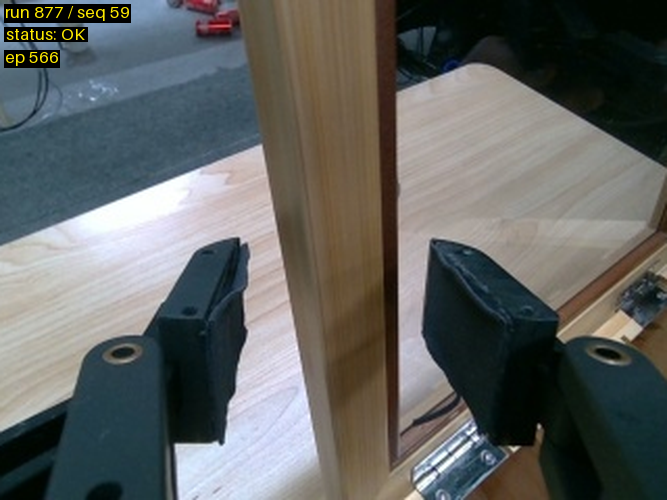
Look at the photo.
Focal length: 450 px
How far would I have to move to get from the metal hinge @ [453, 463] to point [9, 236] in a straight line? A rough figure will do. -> approximately 121 cm
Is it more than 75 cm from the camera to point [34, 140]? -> yes
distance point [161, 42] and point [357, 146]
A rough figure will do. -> approximately 191 cm
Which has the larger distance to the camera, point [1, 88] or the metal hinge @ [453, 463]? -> point [1, 88]
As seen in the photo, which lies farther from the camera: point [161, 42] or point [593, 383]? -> point [161, 42]
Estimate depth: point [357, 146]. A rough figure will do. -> approximately 8 cm
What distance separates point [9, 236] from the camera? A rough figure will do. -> approximately 103 cm
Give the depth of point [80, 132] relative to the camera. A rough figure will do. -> approximately 130 cm
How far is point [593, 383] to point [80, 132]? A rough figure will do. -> approximately 152 cm
